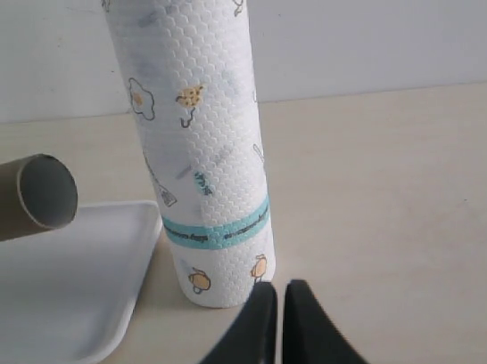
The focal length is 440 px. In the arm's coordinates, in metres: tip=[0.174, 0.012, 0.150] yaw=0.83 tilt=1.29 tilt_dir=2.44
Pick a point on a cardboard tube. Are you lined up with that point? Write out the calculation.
Cardboard tube: pixel (38, 190)
Spot straight below the gripper: below the picture
Offset right in the picture ≈ -0.155 m
Offset up in the picture ≈ 0.144 m
Picture right, in the arm's axes = (cos(yaw), sin(yaw)) = (cos(0.83), sin(0.83)) = (0.675, 0.738)
Picture up, in the arm's axes = (-sin(yaw), cos(yaw)) = (-0.738, 0.675)
Move = offset right · picture right + offset up · picture up = -0.155 · (0.675, 0.738) + 0.144 · (-0.738, 0.675) = (-0.211, -0.017) m
Target = tip + move = (0.174, 0.012) + (-0.211, -0.017) = (-0.037, -0.005) m
Distance to move = √((-0.211)² + (-0.017)²) = 0.212 m
Lined up (within 0.02 m)? 0.212 ≥ 0.02, so no
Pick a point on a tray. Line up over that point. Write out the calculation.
Tray: pixel (72, 279)
Spot straight below the gripper: below the picture
Offset right in the picture ≈ -0.201 m
Offset up in the picture ≈ 0.190 m
Picture right, in the arm's axes = (cos(yaw), sin(yaw)) = (cos(0.83), sin(0.83)) = (0.675, 0.738)
Picture up, in the arm's axes = (-sin(yaw), cos(yaw)) = (-0.738, 0.675)
Move = offset right · picture right + offset up · picture up = -0.201 · (0.675, 0.738) + 0.190 · (-0.738, 0.675) = (-0.276, -0.020) m
Target = tip + move = (0.174, 0.012) + (-0.276, -0.020) = (-0.102, -0.008) m
Distance to move = √((-0.276)² + (-0.020)²) = 0.277 m
Lined up already (within 0.02 m)? 0.277 ≥ 0.02, so no
